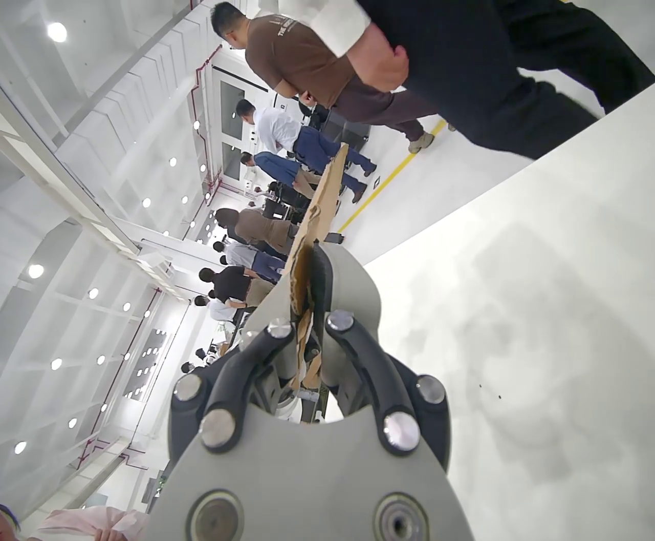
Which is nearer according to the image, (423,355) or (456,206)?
(423,355)

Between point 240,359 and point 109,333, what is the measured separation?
7.09 metres

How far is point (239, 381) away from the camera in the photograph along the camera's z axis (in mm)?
69

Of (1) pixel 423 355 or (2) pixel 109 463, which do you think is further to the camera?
(2) pixel 109 463

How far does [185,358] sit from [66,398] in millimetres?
2217

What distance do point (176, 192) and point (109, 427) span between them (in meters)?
5.51

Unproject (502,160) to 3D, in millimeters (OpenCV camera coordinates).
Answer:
(879, -476, 1108)

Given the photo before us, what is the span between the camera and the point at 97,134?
303.3 centimetres

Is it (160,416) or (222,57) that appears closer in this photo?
(222,57)

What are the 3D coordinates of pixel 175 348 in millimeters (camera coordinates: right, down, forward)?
(-3505, 2145, 5915)

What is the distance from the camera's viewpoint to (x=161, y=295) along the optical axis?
641.8 cm

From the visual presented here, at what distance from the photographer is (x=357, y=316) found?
9.4 cm

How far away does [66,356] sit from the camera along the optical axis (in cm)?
415.0

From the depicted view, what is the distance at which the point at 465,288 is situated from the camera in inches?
13.21

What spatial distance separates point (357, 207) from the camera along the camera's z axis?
9.967ft

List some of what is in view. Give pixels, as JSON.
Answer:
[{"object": "cardboard", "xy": [322, 205]}]

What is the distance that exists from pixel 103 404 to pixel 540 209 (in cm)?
776.1

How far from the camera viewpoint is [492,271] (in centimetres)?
30.3
